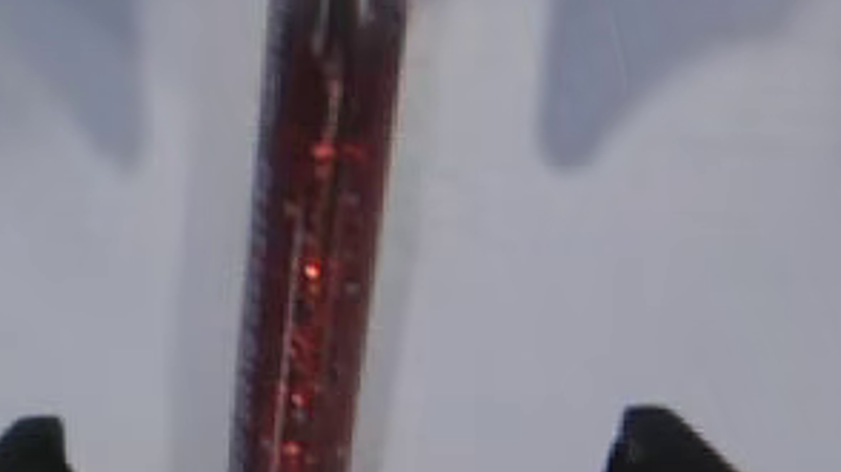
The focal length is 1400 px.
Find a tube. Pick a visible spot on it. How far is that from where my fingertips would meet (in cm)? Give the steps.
Where the fingertips would meet: at (330, 451), depth ≈ 12.1 cm
Tube: at (324, 184), depth ≈ 14.9 cm
Forward = object depth - fingertip depth = 14.9 - 12.1 = 2.8 cm
Right of the fingertips ≈ -0.1 cm
Down from the fingertips ≈ -2.3 cm
Total distance = √(forward² + right² + down²) = √(2.8² + (-0.1)² + (-2.3)²) = 3.6 cm
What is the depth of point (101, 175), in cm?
16.4
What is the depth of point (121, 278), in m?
0.169
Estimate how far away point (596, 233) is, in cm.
16.2
